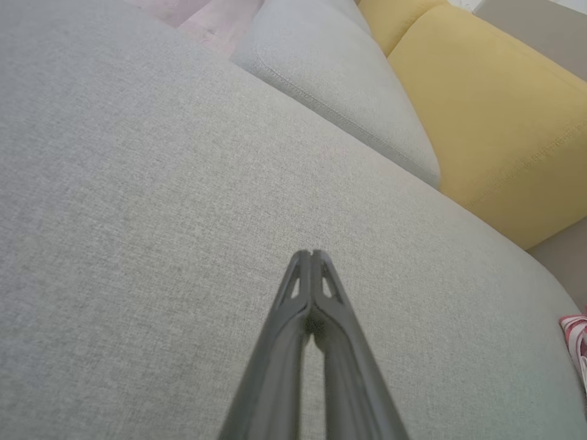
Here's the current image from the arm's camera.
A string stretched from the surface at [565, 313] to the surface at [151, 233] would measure 66.0 cm.
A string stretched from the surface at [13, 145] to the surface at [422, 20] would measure 161.5 cm.
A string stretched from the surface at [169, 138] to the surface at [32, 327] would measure 15.7 cm.
